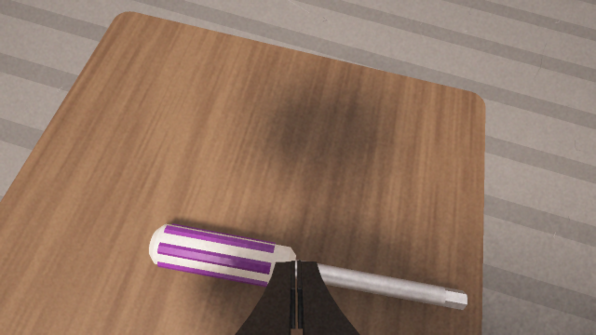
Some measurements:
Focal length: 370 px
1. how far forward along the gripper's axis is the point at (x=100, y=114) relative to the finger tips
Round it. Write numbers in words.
seven centimetres
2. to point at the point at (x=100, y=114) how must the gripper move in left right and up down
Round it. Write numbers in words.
left by eleven centimetres and up by six centimetres
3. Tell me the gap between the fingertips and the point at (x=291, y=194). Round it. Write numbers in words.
six centimetres
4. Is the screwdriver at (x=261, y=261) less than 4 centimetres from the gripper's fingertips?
yes
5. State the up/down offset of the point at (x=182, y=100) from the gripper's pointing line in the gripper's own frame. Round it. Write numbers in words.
up by seven centimetres
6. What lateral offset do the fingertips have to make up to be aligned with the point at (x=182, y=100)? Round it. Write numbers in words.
left by six centimetres
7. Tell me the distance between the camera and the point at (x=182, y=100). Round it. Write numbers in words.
twenty-one centimetres
